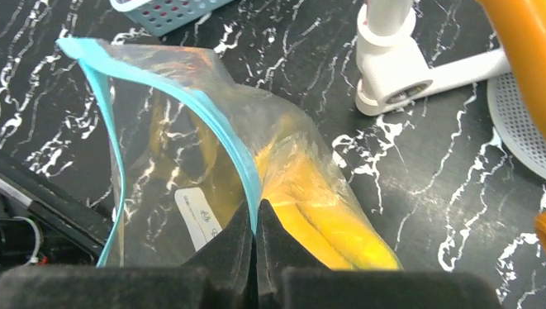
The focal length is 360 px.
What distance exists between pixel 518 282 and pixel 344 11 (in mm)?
329

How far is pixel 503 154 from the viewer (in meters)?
0.360

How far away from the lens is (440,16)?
0.395m

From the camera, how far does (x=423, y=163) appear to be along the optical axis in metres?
0.372

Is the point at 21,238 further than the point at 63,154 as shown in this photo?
No

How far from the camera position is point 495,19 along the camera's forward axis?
9.8 cm

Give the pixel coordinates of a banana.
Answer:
(321, 227)

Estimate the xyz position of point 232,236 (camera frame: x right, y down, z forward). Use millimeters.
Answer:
(-12, 24, 103)

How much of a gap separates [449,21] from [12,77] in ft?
1.863

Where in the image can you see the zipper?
(209, 111)

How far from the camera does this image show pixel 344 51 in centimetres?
40.7

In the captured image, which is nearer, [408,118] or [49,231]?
[408,118]

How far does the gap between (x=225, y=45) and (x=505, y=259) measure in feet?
1.223

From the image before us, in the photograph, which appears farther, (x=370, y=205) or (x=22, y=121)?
(x=22, y=121)

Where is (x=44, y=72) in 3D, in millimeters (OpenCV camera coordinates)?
(-317, -114, 481)

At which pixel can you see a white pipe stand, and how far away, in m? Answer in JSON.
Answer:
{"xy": [391, 58], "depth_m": 0.231}

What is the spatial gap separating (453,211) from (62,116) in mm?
482

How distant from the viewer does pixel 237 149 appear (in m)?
0.094

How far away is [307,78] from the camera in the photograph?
0.410m

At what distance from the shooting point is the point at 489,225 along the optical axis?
35.1cm
